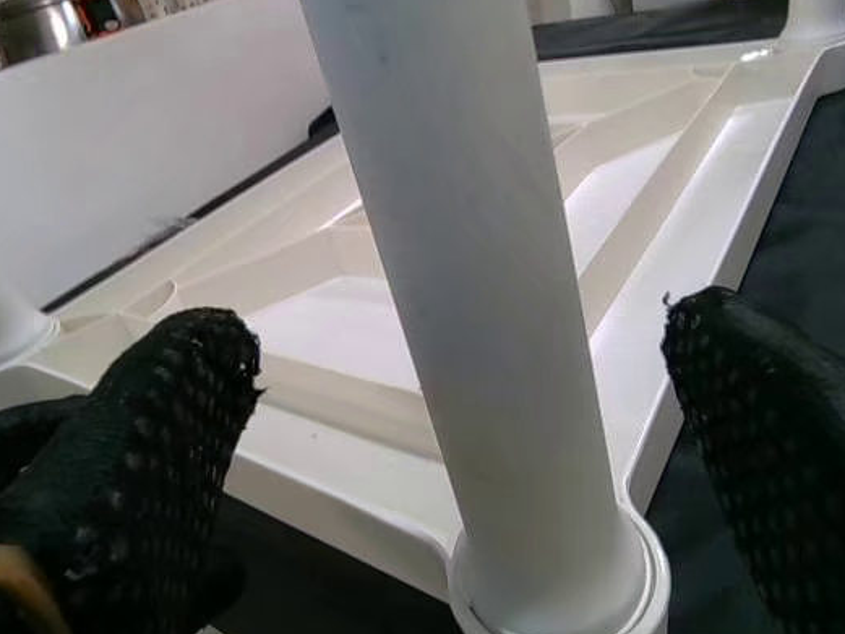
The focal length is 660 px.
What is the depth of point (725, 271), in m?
0.277
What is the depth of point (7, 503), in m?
0.059
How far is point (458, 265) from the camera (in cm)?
10.3
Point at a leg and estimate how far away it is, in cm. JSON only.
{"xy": [446, 227], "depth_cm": 10.1}
